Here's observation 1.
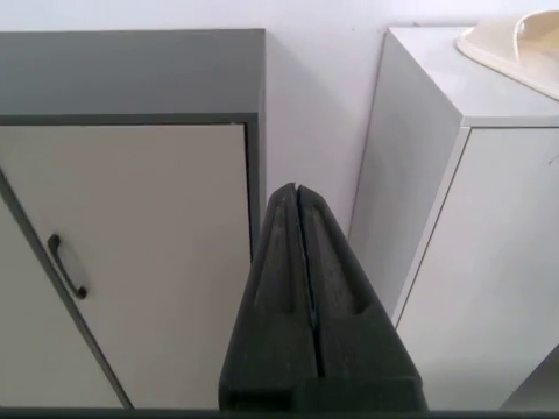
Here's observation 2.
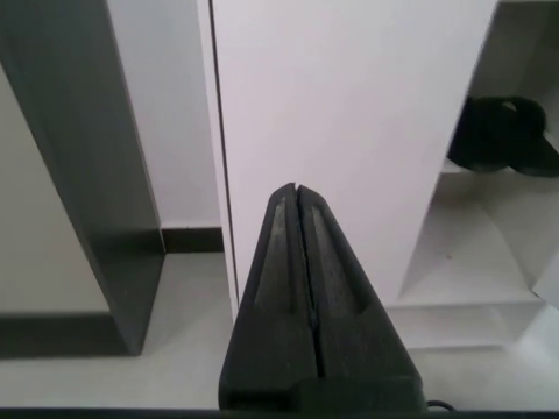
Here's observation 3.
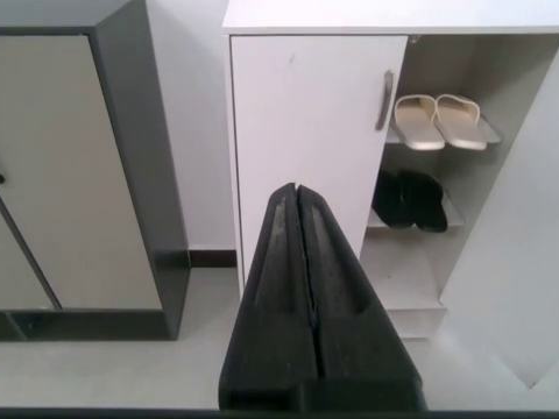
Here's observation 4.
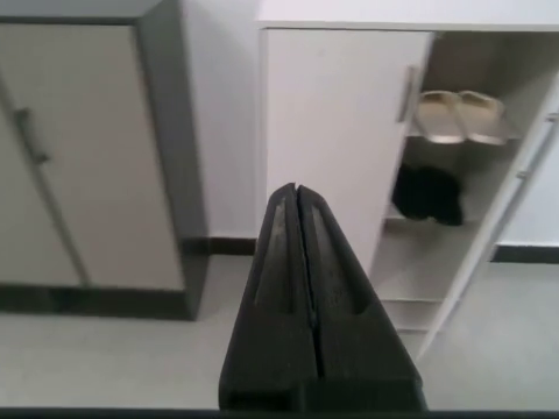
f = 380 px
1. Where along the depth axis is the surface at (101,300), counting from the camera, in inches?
37.6
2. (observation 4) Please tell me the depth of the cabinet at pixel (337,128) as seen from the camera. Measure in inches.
25.1
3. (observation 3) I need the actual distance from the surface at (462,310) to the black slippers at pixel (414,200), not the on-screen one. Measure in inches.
10.0
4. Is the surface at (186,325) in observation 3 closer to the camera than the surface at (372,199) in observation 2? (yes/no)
No.
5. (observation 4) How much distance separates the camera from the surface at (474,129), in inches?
27.2
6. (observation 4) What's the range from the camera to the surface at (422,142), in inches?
36.7
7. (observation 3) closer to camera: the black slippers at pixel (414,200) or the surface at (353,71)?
surface at (353,71)
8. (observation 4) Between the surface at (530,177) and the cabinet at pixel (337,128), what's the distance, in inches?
13.5
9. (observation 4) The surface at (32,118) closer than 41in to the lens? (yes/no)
Yes.
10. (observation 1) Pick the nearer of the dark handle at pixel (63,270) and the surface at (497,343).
dark handle at pixel (63,270)
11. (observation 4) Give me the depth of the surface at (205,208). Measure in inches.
42.2
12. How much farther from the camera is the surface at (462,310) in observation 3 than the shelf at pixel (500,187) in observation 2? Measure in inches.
5.8
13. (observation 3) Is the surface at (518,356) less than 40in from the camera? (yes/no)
Yes.
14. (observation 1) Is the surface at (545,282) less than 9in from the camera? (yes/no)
No.
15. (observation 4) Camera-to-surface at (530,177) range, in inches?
26.6
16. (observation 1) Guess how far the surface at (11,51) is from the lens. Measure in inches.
17.9
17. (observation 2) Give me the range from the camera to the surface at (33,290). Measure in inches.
20.4
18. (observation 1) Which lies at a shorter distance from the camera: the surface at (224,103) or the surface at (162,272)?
surface at (224,103)
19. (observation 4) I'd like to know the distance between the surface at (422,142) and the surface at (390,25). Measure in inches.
17.5
